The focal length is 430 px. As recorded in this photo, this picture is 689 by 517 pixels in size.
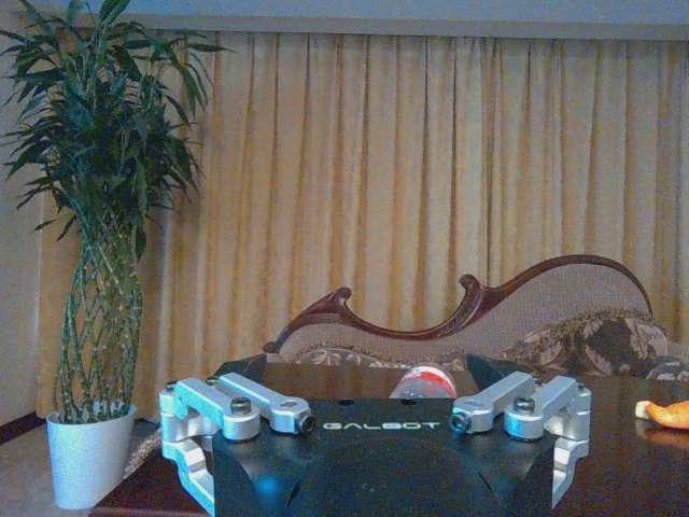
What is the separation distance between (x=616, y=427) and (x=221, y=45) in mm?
2665

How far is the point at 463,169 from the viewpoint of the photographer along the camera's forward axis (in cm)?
241.0

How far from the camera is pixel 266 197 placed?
8.134 ft

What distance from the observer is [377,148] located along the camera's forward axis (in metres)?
2.460

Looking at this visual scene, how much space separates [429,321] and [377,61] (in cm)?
153.7

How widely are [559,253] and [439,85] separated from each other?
1.187 metres

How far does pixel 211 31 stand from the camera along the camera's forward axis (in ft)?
8.217

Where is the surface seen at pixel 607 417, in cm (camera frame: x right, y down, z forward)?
(30.9, 18.2, 50.0)

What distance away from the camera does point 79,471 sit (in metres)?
1.666

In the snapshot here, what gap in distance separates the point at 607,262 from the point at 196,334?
7.064 ft

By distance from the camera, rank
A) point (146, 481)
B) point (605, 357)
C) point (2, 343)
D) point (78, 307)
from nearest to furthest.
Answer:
1. point (146, 481)
2. point (605, 357)
3. point (78, 307)
4. point (2, 343)

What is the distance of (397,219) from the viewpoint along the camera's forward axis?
8.036 ft

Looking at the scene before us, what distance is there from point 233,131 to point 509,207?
1.671 m

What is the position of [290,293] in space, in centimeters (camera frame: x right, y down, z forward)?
(-33.3, 17.3, 247.4)

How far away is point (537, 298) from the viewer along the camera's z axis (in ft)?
6.075

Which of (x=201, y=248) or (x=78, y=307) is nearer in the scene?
(x=78, y=307)

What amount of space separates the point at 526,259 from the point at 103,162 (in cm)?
220.6

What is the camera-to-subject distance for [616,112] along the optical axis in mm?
2453

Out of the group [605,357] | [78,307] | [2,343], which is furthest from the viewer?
[2,343]

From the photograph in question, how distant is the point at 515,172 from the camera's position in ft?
8.039

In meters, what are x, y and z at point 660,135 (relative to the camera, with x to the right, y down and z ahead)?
(1.816, -0.746, 2.444)

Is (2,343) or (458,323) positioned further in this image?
(2,343)

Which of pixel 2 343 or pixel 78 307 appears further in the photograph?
pixel 2 343
